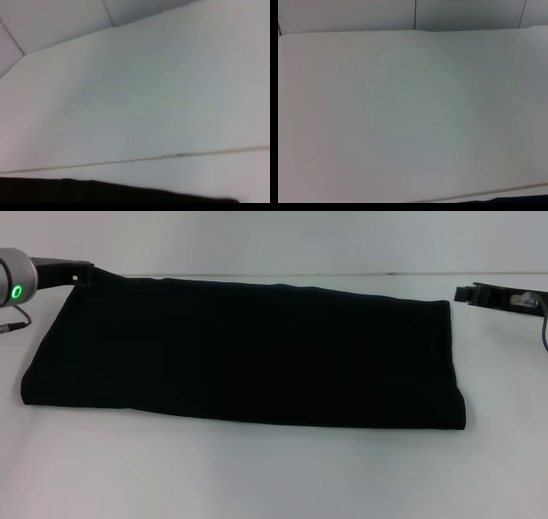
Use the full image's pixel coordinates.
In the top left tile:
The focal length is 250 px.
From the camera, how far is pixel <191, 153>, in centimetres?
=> 32.8 centimetres.
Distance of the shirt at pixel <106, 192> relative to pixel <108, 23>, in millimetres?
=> 681 millimetres.
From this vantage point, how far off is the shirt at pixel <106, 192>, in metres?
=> 0.331 metres.
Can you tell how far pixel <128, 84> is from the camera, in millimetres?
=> 532 millimetres.
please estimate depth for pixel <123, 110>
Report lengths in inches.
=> 18.3 inches.
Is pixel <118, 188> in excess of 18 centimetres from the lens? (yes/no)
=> Yes.
